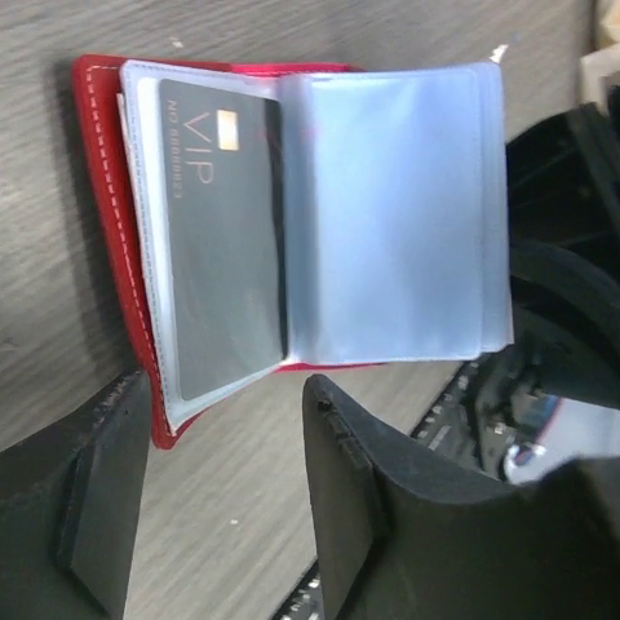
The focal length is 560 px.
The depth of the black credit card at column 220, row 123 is 0.159 meters.
